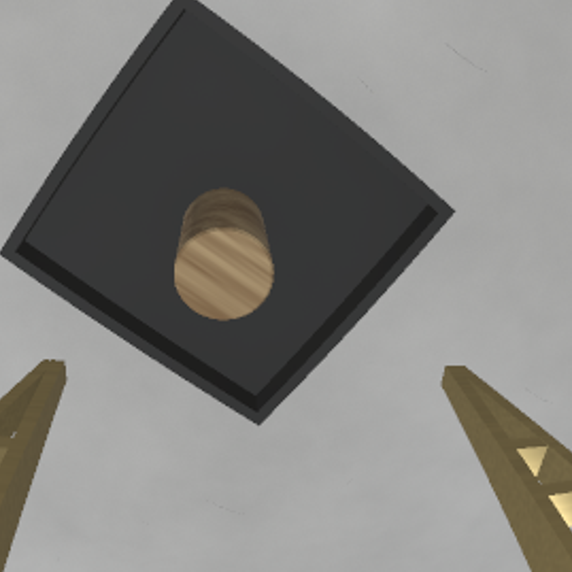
Along the optical axis, the spot at pixel (507, 326) lies beyond the cylinder at (224, 256) by 76 millimeters.
The distance between the lens and the tray at (243, 147) is 202 millimeters.
The spot at pixel (443, 481) lies at roughly 276 millimeters from the camera.
Seen from the camera, the spot at pixel (169, 313) lies at a depth of 223 millimeters.
In this image, the depth of the spot at pixel (52, 75) is roughly 187 millimeters.
Relative to the camera, the spot at pixel (13, 124) sits at a depth of 192 millimeters.
The spot at pixel (405, 262) appears at a camera distance of 212 millimeters.
The spot at pixel (434, 407) lies at roughly 257 millimeters from the camera.
